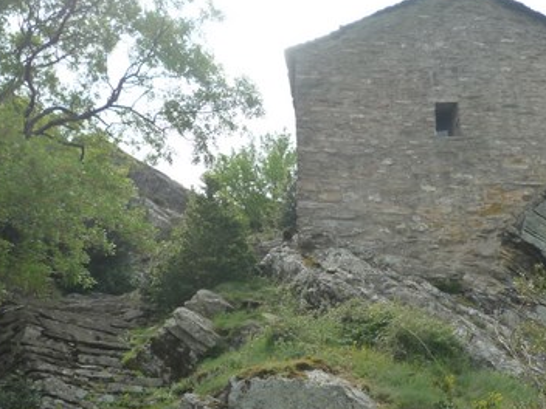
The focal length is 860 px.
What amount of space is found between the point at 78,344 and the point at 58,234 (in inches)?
91.3

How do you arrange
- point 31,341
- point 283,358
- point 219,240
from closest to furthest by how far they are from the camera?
1. point 283,358
2. point 31,341
3. point 219,240

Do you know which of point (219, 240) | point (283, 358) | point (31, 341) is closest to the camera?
point (283, 358)

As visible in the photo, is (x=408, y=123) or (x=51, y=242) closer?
(x=51, y=242)

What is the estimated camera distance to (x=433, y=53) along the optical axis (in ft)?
59.7

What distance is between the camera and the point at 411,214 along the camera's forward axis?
1635 centimetres

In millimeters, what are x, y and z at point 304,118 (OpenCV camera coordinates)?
(641, -1714, 17335)

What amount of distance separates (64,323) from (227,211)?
4.07 meters

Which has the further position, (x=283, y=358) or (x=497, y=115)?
(x=497, y=115)

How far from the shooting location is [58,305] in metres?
17.5

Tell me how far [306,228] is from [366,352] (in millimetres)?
4606

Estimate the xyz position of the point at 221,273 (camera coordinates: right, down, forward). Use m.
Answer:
(-0.99, 1.32, 16.53)

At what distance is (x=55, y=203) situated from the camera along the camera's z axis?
491 inches

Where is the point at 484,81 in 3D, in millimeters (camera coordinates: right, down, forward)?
(4401, -2563, 17851)

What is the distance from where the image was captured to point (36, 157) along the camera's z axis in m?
12.4

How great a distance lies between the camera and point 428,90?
1777 centimetres

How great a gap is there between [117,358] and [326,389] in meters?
5.11

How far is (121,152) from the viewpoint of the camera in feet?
73.6

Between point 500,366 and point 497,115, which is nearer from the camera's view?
point 500,366

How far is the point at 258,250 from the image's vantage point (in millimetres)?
18671

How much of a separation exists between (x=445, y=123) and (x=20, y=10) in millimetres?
8531

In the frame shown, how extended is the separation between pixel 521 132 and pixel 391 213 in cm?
339

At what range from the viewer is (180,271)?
1685 cm
